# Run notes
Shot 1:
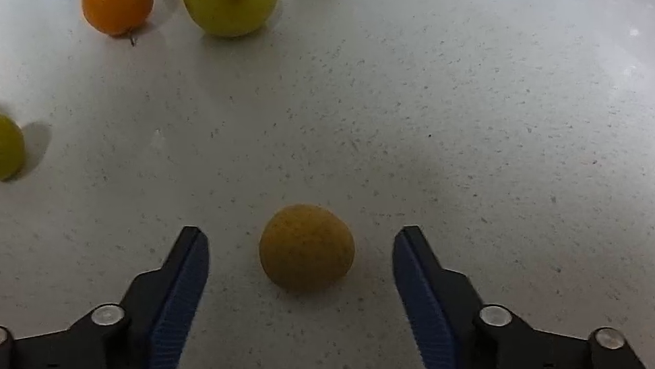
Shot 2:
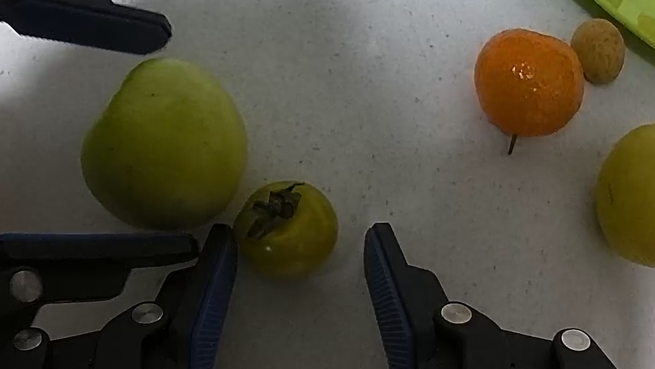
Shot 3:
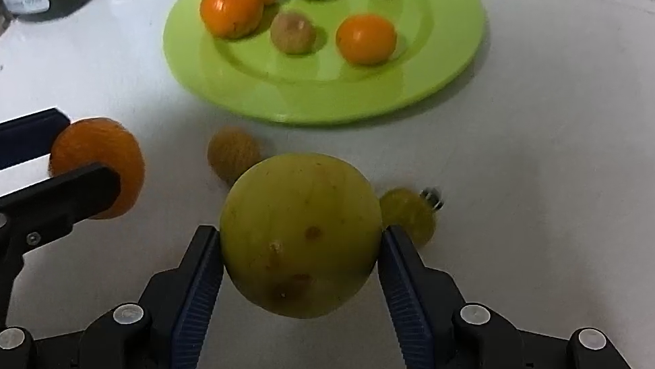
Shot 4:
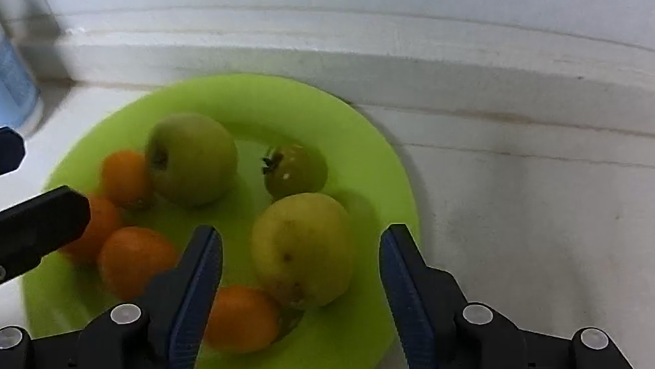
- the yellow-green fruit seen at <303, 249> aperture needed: 42mm
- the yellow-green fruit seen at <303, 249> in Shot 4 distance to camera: 155mm
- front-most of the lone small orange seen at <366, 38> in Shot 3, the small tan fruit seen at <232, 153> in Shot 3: the small tan fruit
